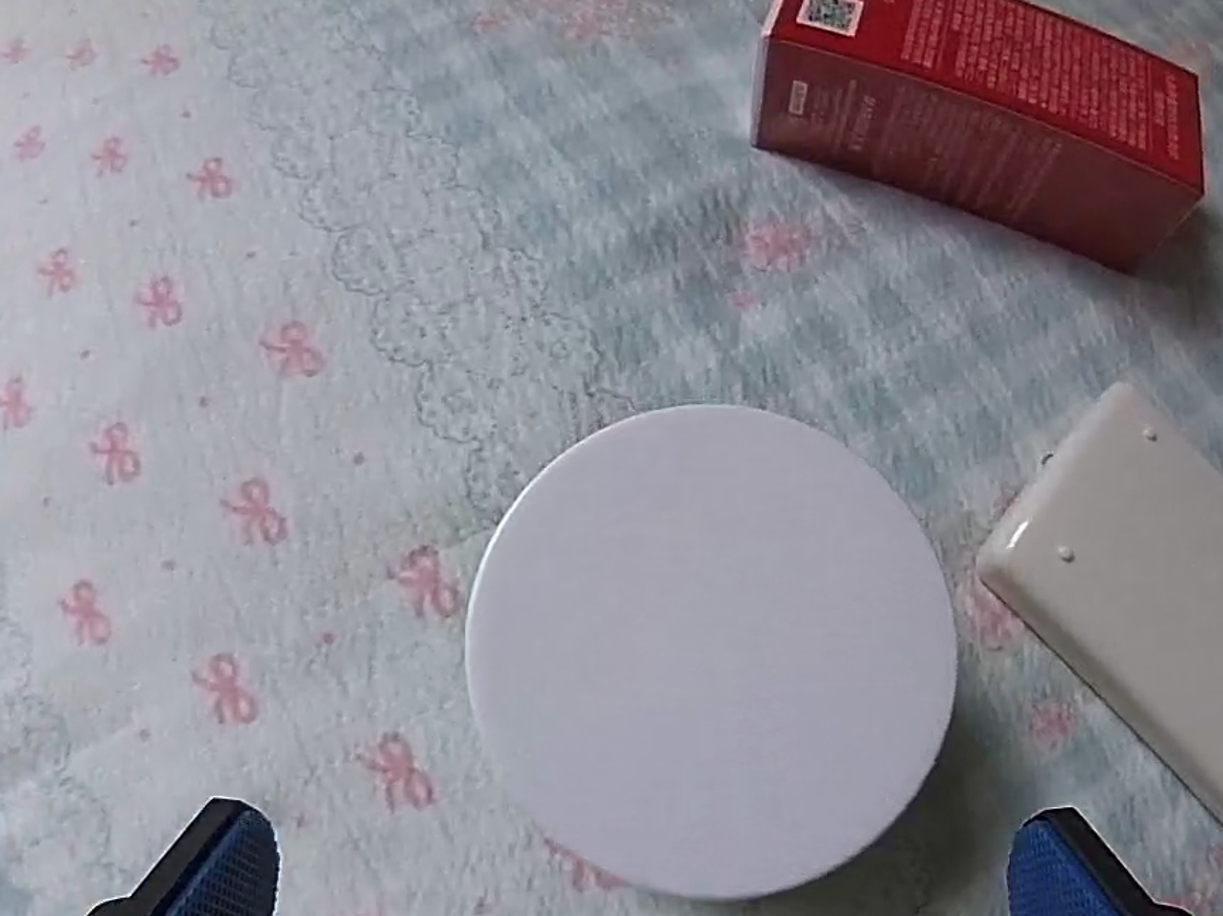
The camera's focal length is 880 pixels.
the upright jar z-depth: 11.7 cm
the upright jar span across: 6.7 cm
